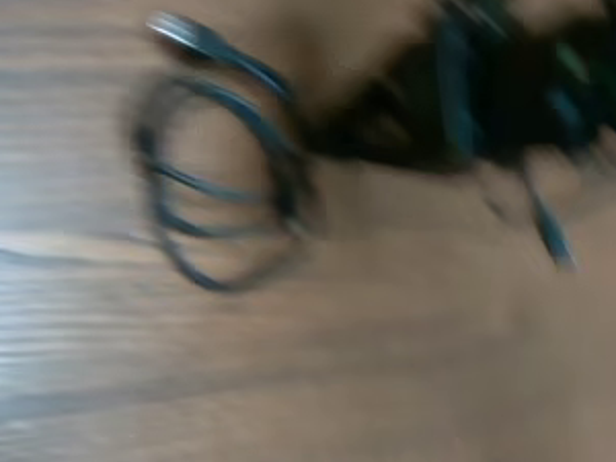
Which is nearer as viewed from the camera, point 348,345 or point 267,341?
point 267,341

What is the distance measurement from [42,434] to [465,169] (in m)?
0.223

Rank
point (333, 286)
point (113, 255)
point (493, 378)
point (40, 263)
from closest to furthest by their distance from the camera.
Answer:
1. point (40, 263)
2. point (113, 255)
3. point (333, 286)
4. point (493, 378)

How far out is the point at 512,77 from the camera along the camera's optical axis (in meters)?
0.292

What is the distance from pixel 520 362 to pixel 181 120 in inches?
12.15

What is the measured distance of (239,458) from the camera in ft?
1.090

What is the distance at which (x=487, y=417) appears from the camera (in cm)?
46.2

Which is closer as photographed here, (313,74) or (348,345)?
(348,345)

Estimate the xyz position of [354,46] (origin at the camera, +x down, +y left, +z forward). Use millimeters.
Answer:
(-120, -29, 448)

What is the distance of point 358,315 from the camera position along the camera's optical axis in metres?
0.403

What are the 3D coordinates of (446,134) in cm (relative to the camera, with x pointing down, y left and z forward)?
(-4.1, -5.9, 29.8)

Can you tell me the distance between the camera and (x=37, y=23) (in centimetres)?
31.1

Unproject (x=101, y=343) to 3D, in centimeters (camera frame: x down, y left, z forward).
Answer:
(5.2, 9.5, 29.9)

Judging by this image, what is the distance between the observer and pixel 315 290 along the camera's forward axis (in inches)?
15.18

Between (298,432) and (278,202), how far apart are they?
0.129m

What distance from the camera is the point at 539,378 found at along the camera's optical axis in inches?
20.03

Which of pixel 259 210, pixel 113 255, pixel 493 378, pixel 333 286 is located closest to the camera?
pixel 113 255

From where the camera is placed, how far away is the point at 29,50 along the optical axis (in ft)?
1.003

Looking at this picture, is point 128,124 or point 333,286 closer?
point 128,124

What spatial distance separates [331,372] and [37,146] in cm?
19.9

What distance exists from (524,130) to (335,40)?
7.01 inches

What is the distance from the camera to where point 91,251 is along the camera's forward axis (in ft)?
1.000

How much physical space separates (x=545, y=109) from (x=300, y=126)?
6.10 inches
